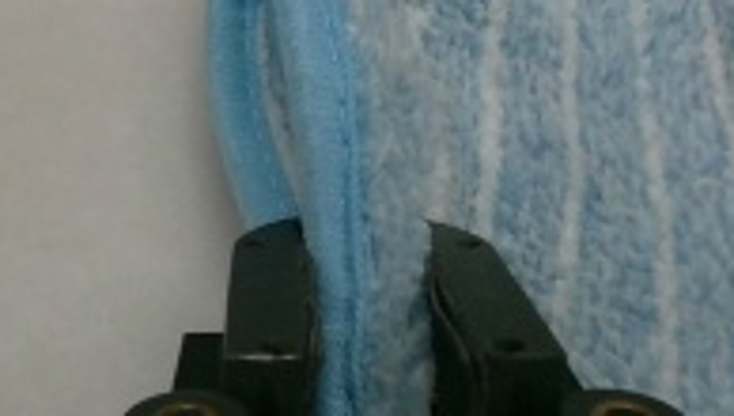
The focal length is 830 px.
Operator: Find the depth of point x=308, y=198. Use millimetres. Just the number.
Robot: 96
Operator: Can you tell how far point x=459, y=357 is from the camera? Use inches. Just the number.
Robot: 3.1
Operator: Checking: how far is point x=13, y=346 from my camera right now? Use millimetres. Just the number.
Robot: 116
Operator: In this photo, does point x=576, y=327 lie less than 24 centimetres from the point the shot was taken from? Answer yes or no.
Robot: yes
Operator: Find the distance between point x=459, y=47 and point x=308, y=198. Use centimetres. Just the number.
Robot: 5.4
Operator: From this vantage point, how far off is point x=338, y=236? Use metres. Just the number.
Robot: 0.094
